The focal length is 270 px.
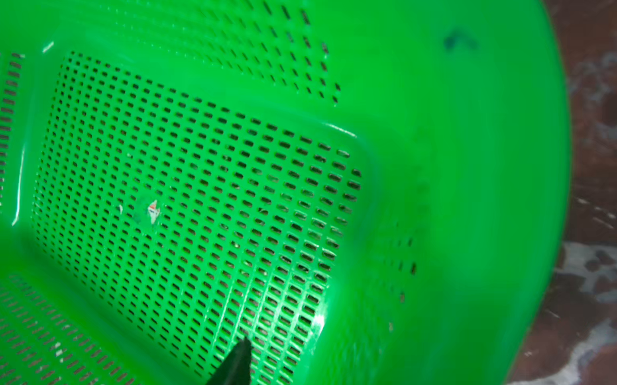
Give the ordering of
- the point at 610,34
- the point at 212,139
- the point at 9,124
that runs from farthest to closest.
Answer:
the point at 9,124
the point at 212,139
the point at 610,34

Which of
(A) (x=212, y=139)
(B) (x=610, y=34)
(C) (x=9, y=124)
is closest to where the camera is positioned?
(B) (x=610, y=34)

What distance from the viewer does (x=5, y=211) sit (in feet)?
0.81

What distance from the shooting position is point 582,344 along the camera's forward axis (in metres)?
0.11

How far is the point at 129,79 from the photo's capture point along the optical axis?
0.20m

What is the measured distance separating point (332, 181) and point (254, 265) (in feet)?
0.23

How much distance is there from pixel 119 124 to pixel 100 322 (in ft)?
0.47

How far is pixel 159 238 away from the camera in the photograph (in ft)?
0.64

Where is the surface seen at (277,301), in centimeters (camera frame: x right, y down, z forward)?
(-1.9, 6.1, 16.0)

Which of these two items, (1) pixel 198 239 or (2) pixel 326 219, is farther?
(1) pixel 198 239

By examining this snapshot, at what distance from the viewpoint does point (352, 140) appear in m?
0.14

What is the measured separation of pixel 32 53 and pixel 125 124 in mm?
98

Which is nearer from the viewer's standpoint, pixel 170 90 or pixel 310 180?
pixel 310 180

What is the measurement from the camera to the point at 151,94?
0.635 ft

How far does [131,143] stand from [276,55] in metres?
0.14

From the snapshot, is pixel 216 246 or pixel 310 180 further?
pixel 216 246

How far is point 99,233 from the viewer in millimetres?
221

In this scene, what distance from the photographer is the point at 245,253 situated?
0.17 meters

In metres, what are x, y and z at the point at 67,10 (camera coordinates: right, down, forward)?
(-0.154, -0.110, 0.183)

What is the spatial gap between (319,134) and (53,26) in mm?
218

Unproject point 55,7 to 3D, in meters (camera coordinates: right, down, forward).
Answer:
(-0.164, -0.113, 0.185)

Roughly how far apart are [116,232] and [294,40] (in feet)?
0.64

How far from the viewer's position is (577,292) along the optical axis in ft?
0.37
